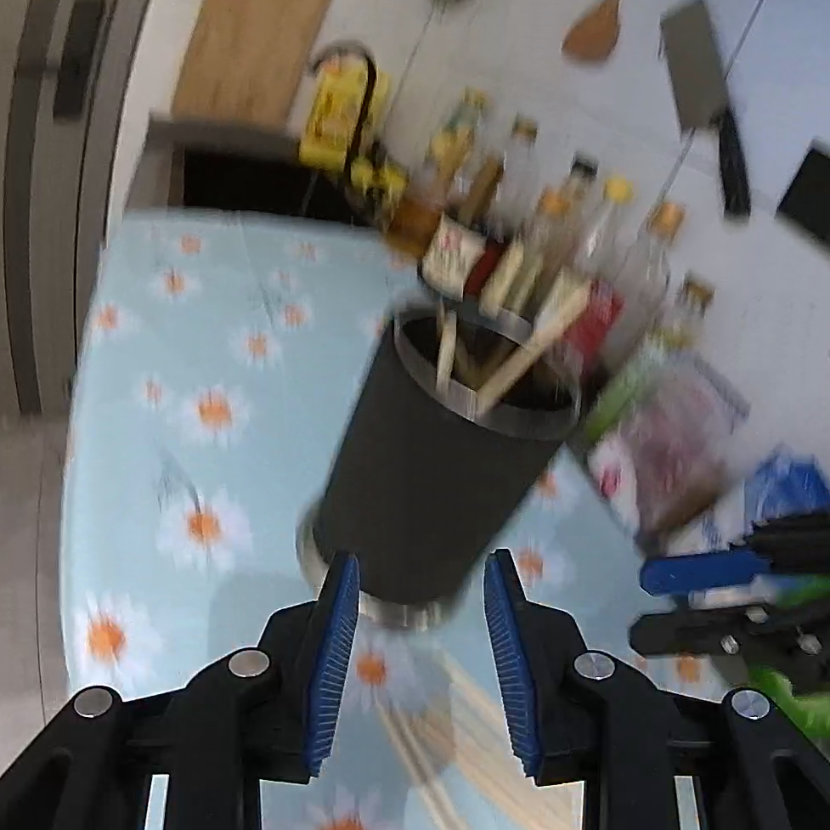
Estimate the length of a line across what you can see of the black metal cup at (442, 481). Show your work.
Physical span ≈ 9.1 cm
Edges: (344, 434), (511, 514)
Span in the image = √((511 - 344)² + (514 - 434)²) = 185 px
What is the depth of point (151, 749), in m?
0.063
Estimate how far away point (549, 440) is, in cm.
21.9
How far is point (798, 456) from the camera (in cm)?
39.3
